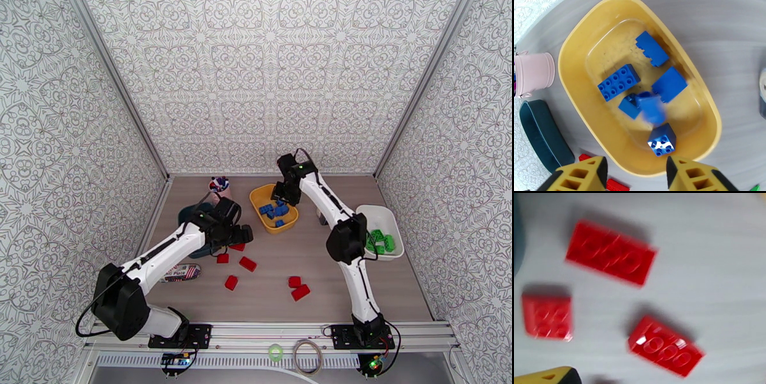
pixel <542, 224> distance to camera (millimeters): 182
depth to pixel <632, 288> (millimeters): 209
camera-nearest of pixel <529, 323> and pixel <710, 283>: pixel <529, 323>
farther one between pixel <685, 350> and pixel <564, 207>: pixel <685, 350>
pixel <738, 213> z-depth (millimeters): 207
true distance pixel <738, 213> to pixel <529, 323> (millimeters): 209
